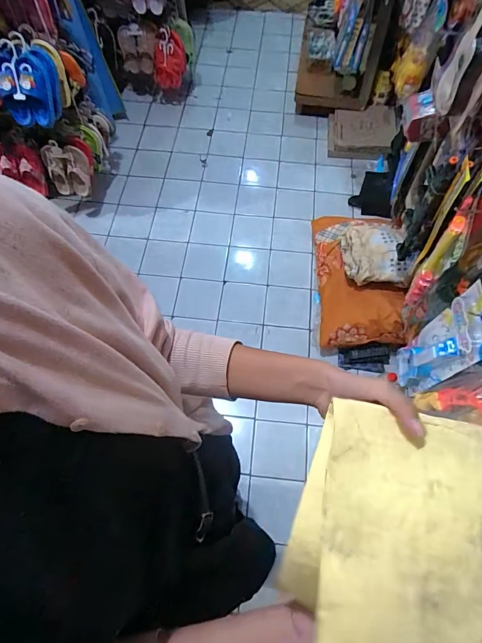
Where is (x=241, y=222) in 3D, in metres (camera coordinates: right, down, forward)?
(0.005, -0.488, 1.778)

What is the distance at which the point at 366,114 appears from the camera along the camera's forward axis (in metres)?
1.921

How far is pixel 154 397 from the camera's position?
302 mm

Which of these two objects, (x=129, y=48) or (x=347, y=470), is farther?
(x=129, y=48)

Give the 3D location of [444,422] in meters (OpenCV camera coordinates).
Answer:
(0.176, 0.087, 0.317)

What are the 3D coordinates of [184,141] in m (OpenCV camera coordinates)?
(-0.304, -0.975, 1.961)

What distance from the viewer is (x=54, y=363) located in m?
0.225

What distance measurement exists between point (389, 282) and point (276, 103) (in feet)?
4.624

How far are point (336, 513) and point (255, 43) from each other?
9.227ft

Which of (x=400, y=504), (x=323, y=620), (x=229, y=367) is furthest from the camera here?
(x=229, y=367)

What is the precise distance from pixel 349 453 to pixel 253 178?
5.989ft

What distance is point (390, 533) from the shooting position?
11.09 inches

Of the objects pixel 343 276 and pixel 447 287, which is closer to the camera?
pixel 447 287

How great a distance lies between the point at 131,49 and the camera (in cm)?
178.1

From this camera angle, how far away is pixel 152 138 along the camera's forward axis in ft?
6.432

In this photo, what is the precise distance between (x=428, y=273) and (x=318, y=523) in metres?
0.780

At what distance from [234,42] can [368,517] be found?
112.11 inches

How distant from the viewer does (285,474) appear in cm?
134.2

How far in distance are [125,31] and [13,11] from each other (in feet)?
2.293

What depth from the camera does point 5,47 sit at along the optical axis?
113.8cm

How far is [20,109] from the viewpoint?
1.190m

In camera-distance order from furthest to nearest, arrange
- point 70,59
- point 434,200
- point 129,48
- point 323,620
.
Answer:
point 129,48
point 70,59
point 434,200
point 323,620
